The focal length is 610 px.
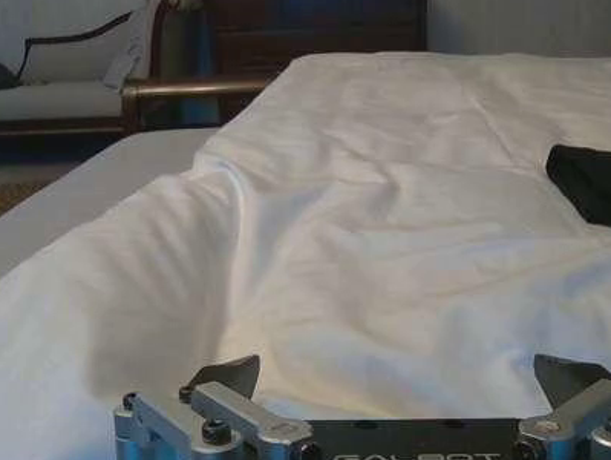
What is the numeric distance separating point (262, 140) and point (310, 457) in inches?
26.28

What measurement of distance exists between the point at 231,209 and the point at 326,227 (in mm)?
107

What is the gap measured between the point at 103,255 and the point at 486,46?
355.3 centimetres

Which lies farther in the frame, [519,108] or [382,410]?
[519,108]

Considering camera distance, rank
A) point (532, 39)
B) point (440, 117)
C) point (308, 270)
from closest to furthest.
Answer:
point (308, 270)
point (440, 117)
point (532, 39)

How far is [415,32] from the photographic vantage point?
3103 mm

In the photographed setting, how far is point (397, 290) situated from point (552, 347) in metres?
0.105

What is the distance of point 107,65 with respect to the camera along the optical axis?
3619 millimetres

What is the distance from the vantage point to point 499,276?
1.266 feet

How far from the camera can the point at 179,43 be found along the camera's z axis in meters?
3.161

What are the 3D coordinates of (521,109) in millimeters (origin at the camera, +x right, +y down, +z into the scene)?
(323, -180, 877)

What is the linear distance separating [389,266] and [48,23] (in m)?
3.829

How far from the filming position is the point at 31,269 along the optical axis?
0.385 m

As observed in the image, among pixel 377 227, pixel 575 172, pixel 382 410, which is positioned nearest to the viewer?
pixel 382 410

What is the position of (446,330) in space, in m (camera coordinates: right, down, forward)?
(0.080, 0.057, 0.338)

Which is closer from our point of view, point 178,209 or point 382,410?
point 382,410

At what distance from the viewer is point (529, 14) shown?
346.0 centimetres

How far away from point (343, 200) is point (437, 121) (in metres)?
0.347

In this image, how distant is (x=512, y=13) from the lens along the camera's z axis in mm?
3465

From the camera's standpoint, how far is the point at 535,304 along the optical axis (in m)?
0.346

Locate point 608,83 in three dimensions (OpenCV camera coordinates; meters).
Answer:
(0.561, -0.271, 1.066)

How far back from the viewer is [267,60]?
3216 millimetres

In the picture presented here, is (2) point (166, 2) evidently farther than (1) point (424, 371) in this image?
Yes
